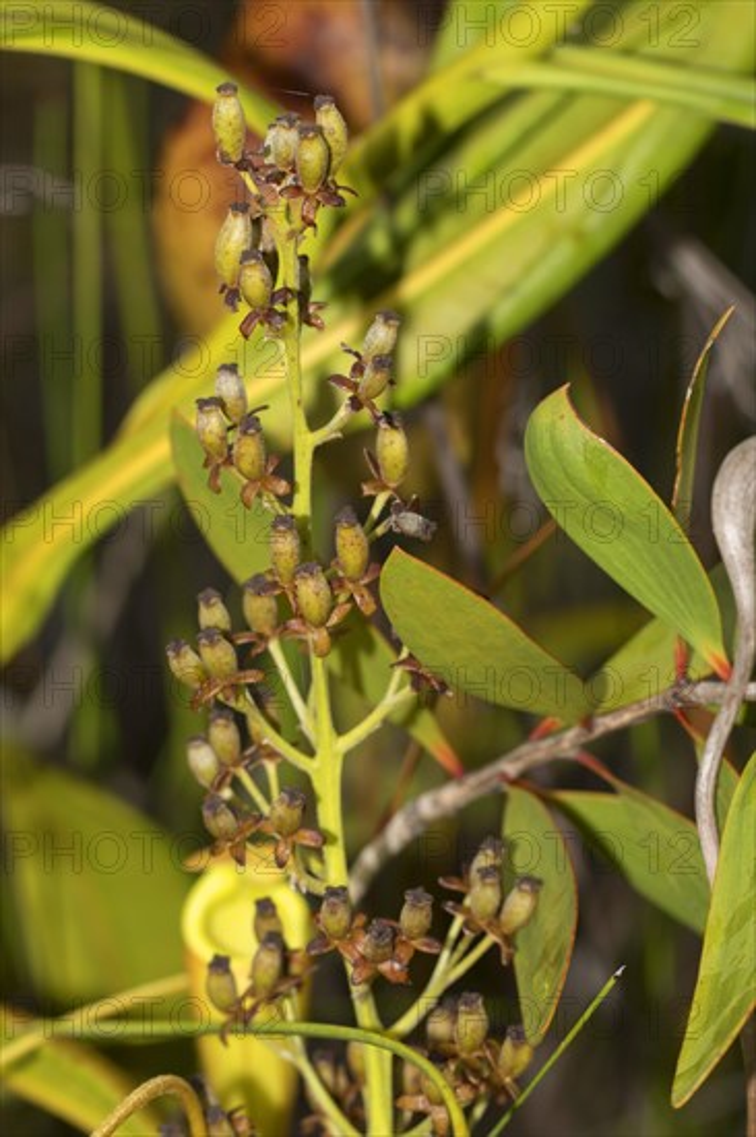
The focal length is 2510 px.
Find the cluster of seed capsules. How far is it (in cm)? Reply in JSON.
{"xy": [275, 187], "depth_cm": 29.3}
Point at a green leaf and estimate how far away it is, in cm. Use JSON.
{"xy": [620, 524], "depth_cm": 28.9}
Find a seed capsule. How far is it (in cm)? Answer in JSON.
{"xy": [232, 242], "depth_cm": 28.7}
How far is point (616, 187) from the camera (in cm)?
37.4
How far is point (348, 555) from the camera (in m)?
0.288
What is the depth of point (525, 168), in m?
0.380
